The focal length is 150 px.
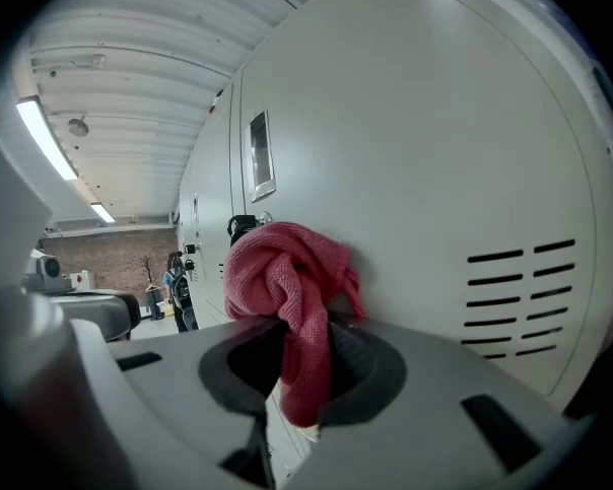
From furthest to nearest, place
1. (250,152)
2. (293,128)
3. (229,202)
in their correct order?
(229,202)
(250,152)
(293,128)

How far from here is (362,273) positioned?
0.299 feet

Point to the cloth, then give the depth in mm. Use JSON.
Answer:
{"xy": [283, 274], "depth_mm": 91}

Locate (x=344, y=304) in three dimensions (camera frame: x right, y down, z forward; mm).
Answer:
(28, 44, 108)

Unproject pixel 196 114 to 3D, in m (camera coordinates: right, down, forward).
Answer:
(-1.087, -1.276, 1.005)

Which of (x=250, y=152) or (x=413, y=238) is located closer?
(x=413, y=238)

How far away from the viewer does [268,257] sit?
0.318ft

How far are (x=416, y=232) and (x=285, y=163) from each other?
0.356 feet

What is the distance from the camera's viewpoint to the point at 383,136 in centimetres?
6.9

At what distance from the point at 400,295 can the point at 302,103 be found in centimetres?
15.6

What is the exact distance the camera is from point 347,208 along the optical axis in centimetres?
9.0

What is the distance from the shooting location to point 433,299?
0.208ft

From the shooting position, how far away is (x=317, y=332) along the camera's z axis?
0.083 m

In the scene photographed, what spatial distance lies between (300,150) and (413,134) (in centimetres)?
7.8

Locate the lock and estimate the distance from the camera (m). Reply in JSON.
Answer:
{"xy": [241, 226], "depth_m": 0.118}

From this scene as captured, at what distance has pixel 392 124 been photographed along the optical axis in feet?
0.210

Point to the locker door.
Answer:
(436,133)

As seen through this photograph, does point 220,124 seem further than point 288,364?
Yes

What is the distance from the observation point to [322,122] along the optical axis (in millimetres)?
91
